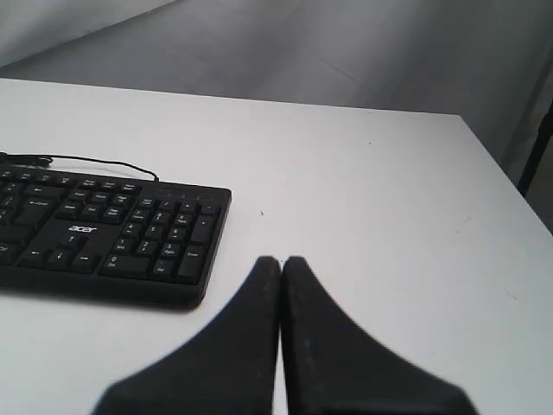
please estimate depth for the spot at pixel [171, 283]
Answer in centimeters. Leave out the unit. 32.7
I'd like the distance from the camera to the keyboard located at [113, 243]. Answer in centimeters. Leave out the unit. 35.2
